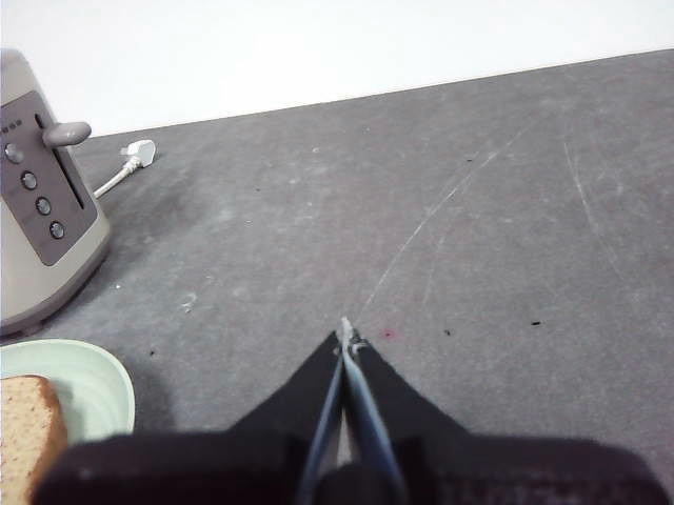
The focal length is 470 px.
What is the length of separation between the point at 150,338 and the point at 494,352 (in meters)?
0.234

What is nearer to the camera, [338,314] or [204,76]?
[338,314]

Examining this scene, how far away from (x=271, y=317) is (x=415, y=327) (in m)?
0.103

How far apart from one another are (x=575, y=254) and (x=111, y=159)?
24.70 inches

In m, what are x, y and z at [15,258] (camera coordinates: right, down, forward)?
(-0.231, 0.005, 0.333)

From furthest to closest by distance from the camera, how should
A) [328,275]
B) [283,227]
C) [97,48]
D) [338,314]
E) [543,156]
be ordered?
[97,48] > [543,156] > [283,227] > [328,275] > [338,314]

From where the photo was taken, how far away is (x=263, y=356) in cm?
30.6

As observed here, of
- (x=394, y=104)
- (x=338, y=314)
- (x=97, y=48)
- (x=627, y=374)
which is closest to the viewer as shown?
(x=627, y=374)

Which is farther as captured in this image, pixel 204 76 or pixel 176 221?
pixel 204 76

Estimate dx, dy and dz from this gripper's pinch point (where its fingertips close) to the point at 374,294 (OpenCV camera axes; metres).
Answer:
(0.021, 0.005, 0.205)

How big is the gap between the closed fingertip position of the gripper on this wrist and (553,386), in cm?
16.7

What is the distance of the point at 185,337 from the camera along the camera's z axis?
0.333m

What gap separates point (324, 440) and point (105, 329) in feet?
1.032

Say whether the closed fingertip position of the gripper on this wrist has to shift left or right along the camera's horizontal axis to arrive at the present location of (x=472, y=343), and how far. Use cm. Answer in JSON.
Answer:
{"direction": "right", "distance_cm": 7.6}

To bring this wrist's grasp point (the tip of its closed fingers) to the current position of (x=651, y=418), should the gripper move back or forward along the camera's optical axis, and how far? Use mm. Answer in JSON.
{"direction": "forward", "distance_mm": 94}

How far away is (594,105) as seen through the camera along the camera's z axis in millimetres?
560

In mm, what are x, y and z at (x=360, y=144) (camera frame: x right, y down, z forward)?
(18, -130, 578)

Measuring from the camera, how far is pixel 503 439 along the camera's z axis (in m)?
0.058

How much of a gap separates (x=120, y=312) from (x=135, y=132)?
515 mm

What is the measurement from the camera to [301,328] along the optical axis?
0.321 m

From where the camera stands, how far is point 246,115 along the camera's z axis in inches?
30.03

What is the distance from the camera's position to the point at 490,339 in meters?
0.286

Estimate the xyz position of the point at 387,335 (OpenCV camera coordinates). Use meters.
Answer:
(0.026, 0.054, 0.303)

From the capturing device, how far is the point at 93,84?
2.528 feet

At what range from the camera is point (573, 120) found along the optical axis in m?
0.534

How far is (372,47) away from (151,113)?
0.378m

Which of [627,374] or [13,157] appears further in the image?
[13,157]
